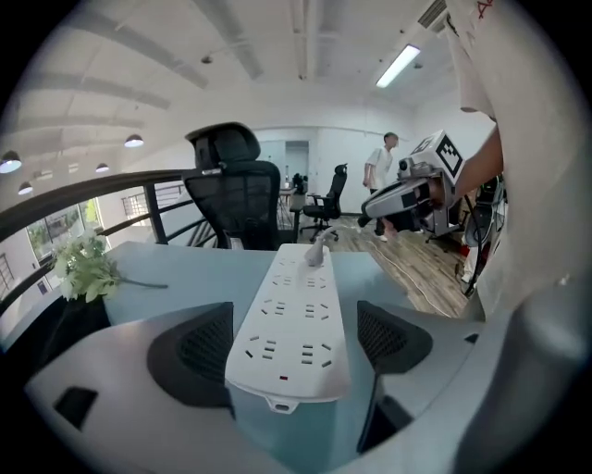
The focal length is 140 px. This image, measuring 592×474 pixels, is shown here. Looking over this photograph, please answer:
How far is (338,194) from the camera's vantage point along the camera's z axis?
200.9 centimetres

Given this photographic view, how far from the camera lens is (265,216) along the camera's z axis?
66.4 cm

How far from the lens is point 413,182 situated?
15.9 centimetres

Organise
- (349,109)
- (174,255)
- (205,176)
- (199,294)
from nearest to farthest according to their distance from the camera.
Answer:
(199,294)
(174,255)
(205,176)
(349,109)

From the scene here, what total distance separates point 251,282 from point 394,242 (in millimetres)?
2579

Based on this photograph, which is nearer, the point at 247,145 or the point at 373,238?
the point at 247,145

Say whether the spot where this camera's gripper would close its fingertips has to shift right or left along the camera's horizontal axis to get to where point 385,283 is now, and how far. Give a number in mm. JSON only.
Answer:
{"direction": "right", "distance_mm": 134}

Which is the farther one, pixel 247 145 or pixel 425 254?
pixel 425 254

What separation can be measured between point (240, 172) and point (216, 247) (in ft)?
1.784

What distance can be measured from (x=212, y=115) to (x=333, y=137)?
3314mm

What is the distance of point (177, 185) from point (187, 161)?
2.614 ft

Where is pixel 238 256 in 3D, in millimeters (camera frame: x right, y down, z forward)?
(-126, 48, 277)

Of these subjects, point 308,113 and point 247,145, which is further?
point 308,113

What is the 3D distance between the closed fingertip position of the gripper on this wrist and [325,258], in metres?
0.091

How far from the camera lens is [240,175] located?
52.2 cm

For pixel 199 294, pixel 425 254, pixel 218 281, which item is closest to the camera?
pixel 199 294

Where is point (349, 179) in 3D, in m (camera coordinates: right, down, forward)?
(1.291, -1.396, 3.257)

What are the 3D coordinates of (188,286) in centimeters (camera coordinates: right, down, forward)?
(-17.8, 8.5, 18.4)

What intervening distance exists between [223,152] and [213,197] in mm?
233

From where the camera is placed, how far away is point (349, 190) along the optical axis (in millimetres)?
3355

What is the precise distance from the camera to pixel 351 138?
2.874 m

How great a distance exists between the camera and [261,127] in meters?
2.881

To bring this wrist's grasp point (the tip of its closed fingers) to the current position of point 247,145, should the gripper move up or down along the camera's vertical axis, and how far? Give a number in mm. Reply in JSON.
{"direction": "up", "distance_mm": 411}

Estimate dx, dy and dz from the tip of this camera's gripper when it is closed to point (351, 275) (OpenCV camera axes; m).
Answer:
(0.082, 0.016, 0.112)

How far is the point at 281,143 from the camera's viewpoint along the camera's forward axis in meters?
4.349

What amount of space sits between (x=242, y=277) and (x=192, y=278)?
0.093m

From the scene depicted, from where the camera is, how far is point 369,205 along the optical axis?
181mm
